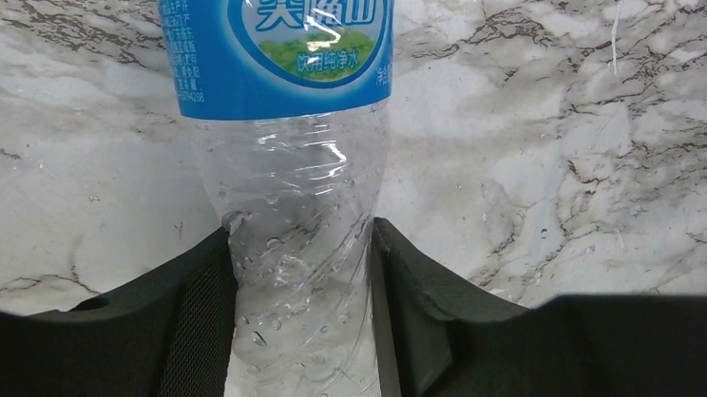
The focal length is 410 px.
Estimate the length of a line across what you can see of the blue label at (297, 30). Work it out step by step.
Actual size ≈ 5.5 cm
Endpoints: (163, 30), (391, 30)
Size in pixels = 391 - 163 = 228 px
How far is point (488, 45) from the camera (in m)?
0.17
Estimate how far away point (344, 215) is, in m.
0.12
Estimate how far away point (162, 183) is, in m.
0.15
